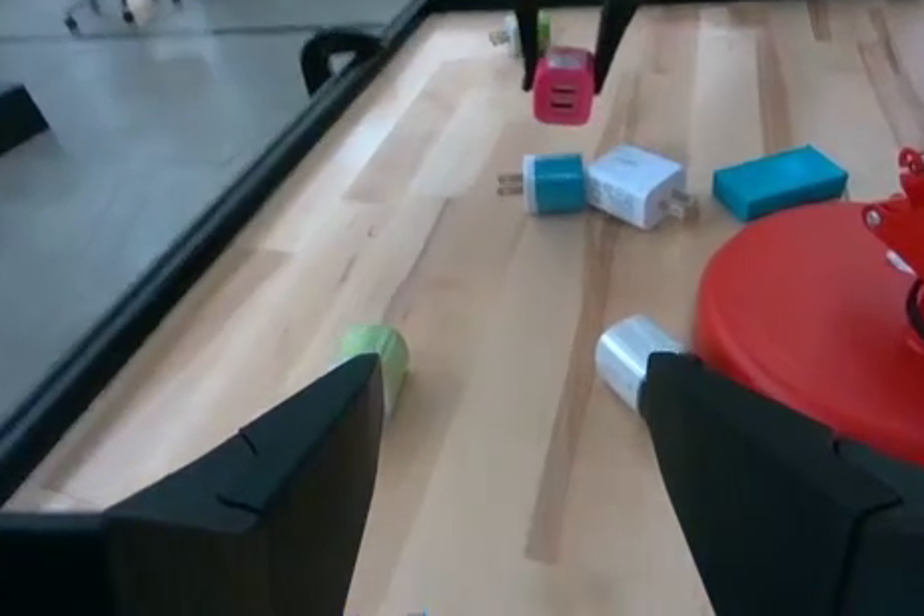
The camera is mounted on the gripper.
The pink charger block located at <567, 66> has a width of 3 centimetres.
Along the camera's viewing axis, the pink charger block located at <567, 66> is 35 centimetres out.
